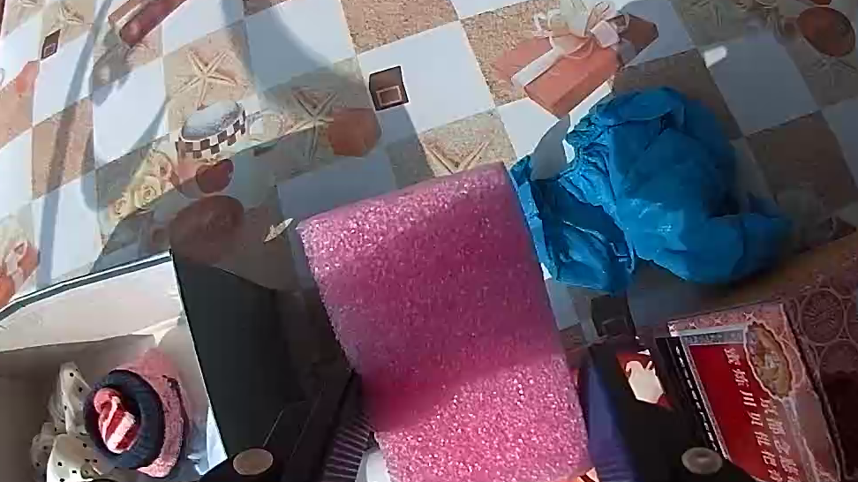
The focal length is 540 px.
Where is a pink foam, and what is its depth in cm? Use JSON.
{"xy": [427, 274], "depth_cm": 10.4}
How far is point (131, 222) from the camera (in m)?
0.291
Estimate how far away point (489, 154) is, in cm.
29.1
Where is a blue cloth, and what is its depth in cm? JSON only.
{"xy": [643, 187], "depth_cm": 23.8}
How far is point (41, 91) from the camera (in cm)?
31.8
